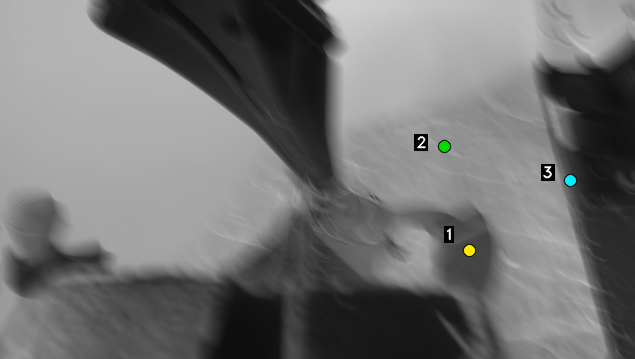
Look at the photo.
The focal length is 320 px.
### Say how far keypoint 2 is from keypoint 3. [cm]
22.0 cm

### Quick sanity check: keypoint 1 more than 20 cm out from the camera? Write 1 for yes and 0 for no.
0

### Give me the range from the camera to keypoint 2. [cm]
About 60.4 cm.

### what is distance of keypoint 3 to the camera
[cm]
The camera is 41.4 cm from keypoint 3.

